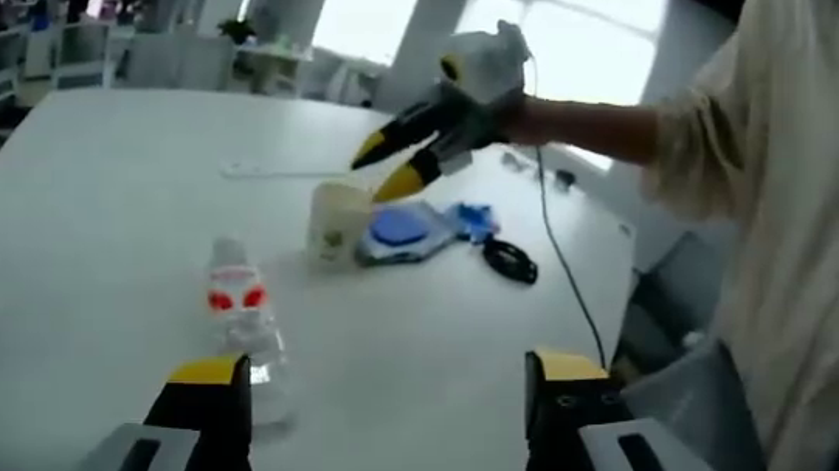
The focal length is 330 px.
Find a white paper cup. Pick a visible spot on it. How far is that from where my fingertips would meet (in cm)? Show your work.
Where the fingertips would meet: pixel (372, 345), depth ≈ 12.4 cm
White paper cup: pixel (341, 206), depth ≈ 33.6 cm
Ahead = object depth − fingertip depth = 33.6 − 12.4 = 21.2 cm
Right of the fingertips ≈ -3.5 cm
Down from the fingertips ≈ -6.2 cm
Distance = √(ahead² + right² + down²) = √(21.2² + (-3.5)² + (-6.2)²) = 22.4 cm
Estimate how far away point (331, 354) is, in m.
0.27
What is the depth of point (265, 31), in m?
4.88
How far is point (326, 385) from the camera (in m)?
0.24
